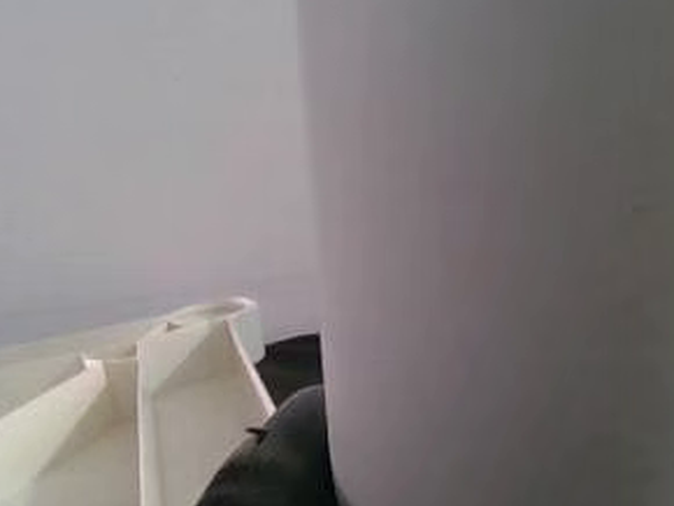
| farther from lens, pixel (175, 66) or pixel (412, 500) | pixel (175, 66) |
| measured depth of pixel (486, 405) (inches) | 2.3 |
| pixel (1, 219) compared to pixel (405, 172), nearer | pixel (405, 172) |
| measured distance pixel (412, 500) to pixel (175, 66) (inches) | 22.6 |
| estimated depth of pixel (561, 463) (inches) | 2.3 |
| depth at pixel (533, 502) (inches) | 2.3 |
